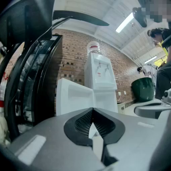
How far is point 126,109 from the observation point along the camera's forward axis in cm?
82.2

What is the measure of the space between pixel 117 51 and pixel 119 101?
2.14 metres

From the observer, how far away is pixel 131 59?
2.17m

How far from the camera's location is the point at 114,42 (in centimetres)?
175.7

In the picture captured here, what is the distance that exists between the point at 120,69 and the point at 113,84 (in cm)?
124.3

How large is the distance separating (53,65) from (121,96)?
54.12 inches

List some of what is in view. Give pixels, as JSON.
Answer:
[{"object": "door", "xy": [73, 98]}]

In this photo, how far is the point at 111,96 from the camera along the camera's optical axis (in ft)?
1.41

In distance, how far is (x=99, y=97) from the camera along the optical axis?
0.39 meters

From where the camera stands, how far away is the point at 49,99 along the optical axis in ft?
1.46

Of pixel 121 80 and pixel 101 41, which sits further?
pixel 101 41

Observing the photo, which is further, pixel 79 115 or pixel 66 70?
pixel 66 70

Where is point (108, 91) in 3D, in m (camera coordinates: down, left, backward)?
(0.061, -0.212, -0.431)

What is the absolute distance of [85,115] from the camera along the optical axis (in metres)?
0.08

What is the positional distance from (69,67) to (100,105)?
28.77 inches

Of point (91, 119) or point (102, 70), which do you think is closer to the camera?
point (91, 119)

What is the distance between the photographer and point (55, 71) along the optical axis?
575 millimetres

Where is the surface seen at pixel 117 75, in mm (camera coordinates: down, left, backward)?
(-266, -866, -1168)
